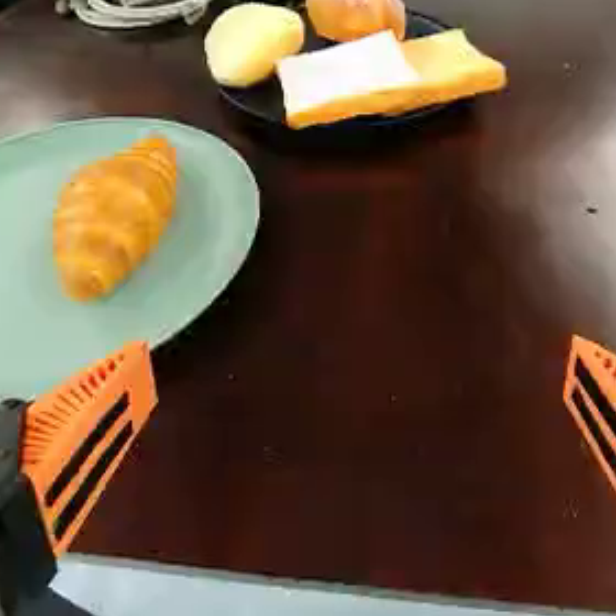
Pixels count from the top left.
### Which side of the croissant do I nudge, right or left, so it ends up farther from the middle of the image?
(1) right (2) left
1

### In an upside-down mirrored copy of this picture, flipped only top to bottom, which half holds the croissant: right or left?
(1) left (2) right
1

